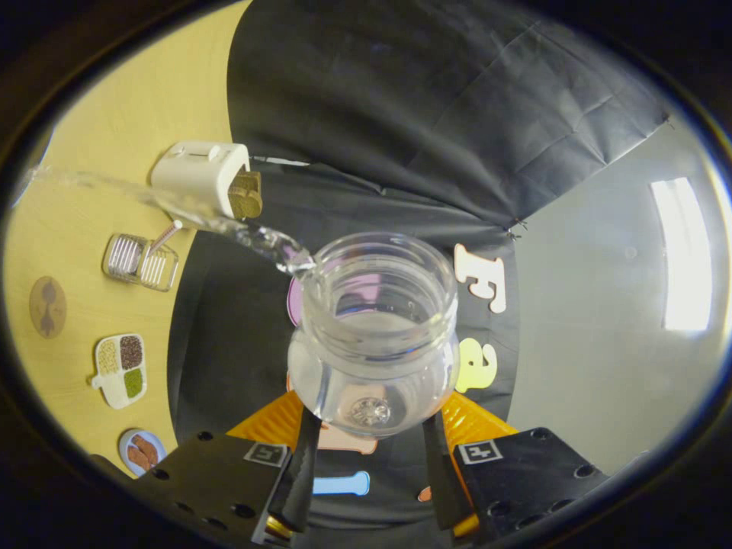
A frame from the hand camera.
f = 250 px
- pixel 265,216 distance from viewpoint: 77 cm
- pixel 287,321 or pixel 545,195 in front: Pixel 287,321
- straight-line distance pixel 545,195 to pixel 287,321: 127 cm
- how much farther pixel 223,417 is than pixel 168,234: 28 cm
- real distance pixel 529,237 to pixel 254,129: 147 cm
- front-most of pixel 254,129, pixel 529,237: Pixel 254,129
